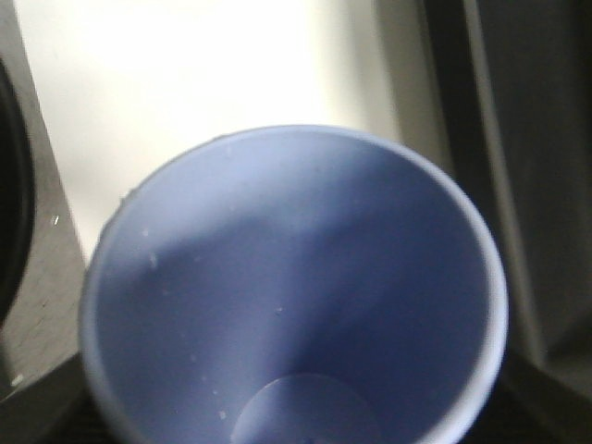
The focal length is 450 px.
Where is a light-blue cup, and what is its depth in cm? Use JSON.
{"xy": [297, 286], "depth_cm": 13.4}
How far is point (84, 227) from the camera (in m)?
0.389
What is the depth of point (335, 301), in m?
0.133
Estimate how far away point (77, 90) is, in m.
0.359
